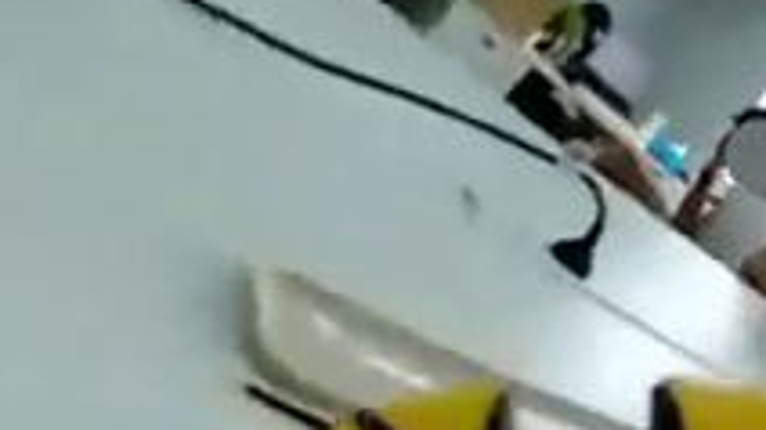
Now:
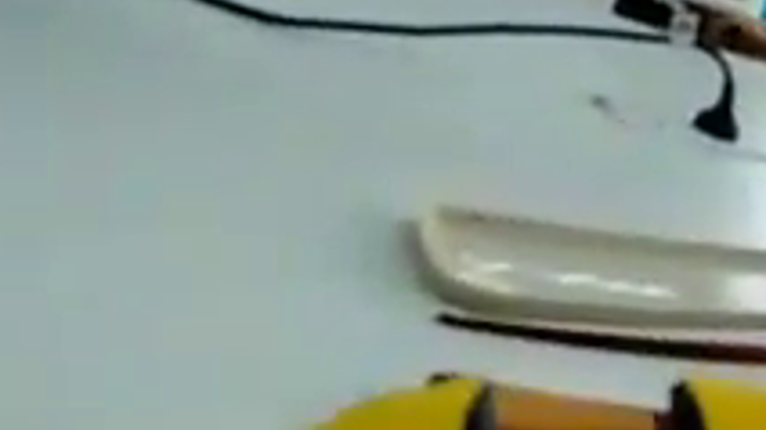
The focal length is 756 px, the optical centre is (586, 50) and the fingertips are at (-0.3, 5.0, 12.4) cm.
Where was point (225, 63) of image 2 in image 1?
[133, 31]
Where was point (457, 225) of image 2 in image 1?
[290, 292]
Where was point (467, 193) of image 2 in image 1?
[311, 260]
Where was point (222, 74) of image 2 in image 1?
[127, 43]
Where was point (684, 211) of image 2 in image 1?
[515, 340]
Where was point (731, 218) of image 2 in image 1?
[557, 360]
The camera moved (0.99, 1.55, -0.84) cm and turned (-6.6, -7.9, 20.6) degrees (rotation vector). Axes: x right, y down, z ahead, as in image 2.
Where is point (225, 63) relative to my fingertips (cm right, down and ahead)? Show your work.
Match in image 1: (133, 31)
Lens distortion: too large to triangulate
Depth by eye ≈ 32.2 cm
Right of the camera ≈ -16.7 cm
Down from the camera ≈ 0.6 cm
Offset = (right, down, depth) - fingertips = (-16.7, 0.6, 32.2) - (-0.3, 5.0, 12.4) = (-16.4, -4.4, 19.8) cm
Would closing now pinch that exact spot? no
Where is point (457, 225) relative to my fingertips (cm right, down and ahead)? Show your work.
Match in image 1: (290, 292)
Lens distortion: too large to triangulate
Depth by eye ≈ 25.2 cm
Right of the camera ≈ -4.5 cm
Down from the camera ≈ 6.0 cm
Offset = (right, down, depth) - fingertips = (-4.5, 6.0, 25.2) - (-0.3, 5.0, 12.4) = (-4.2, 1.0, 12.8) cm
Would closing now pinch that exact spot? no
